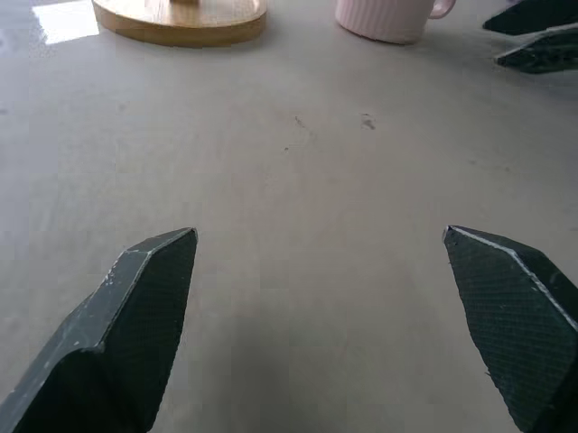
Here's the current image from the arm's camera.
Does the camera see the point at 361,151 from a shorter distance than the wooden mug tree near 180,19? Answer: Yes
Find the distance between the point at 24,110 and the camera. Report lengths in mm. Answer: 166 millimetres
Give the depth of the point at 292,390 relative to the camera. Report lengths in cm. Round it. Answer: 10 centimetres
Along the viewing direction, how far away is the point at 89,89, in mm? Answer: 183 millimetres
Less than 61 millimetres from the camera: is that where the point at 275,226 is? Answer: No
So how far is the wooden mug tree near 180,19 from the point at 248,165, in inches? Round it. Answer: 6 inches
